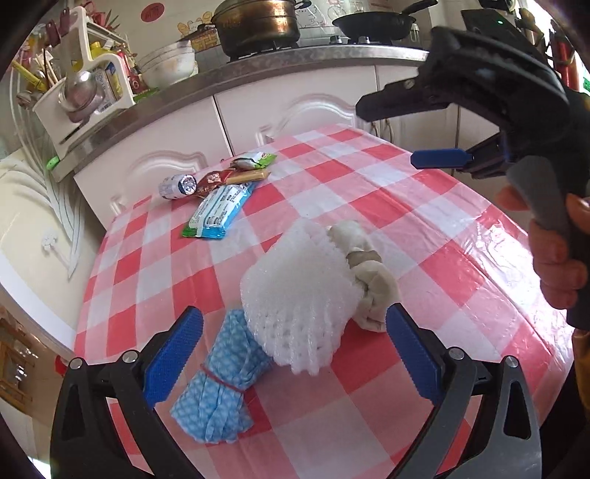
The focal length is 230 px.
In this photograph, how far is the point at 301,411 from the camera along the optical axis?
0.121 m

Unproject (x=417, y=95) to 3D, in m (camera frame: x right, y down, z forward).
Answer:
(0.057, -0.071, 0.080)

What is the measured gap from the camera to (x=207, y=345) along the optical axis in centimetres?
16.7

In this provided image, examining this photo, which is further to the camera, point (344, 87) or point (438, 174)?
point (344, 87)

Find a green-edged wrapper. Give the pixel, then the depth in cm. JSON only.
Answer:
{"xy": [255, 159], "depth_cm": 36.0}

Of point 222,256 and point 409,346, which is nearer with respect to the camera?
point 409,346

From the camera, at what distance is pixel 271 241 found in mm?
239

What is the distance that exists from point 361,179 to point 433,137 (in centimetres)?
60.1

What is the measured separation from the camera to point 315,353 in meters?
0.107

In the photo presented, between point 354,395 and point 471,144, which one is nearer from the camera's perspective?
point 354,395

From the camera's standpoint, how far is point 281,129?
0.481m

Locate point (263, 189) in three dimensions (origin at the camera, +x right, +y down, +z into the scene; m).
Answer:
(-0.047, -0.078, 0.320)

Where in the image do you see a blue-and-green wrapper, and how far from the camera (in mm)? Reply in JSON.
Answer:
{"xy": [218, 213], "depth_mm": 270}

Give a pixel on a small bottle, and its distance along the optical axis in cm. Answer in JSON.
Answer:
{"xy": [176, 186], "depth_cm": 31.4}

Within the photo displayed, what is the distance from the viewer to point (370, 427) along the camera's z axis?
0.339ft

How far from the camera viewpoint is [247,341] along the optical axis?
0.435 feet

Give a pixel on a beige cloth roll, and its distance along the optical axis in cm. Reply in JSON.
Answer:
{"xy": [368, 279], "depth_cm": 14.4}

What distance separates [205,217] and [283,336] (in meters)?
0.210

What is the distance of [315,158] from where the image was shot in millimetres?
362

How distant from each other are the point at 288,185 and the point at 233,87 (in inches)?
11.23

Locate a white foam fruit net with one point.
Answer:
(298, 298)

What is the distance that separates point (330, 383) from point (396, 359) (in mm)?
48

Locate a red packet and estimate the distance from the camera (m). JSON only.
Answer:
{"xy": [211, 181], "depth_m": 0.339}
